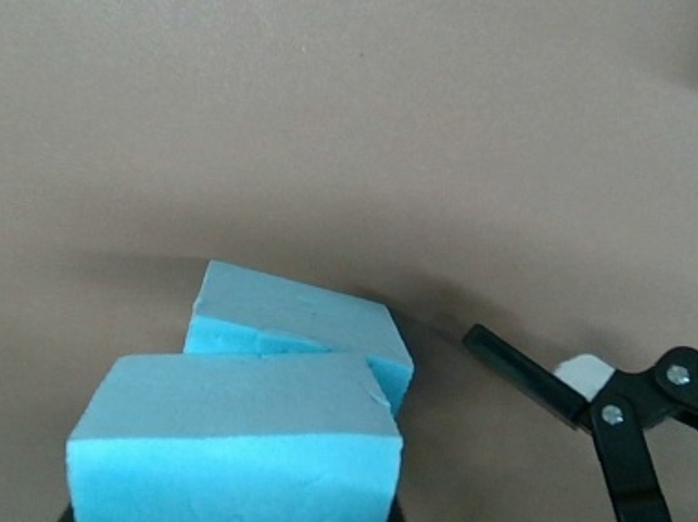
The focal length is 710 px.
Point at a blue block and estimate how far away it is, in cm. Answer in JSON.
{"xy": [250, 312], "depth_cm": 18.9}
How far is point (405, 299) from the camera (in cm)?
24.0
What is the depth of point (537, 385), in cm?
19.2
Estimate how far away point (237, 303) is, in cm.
19.4
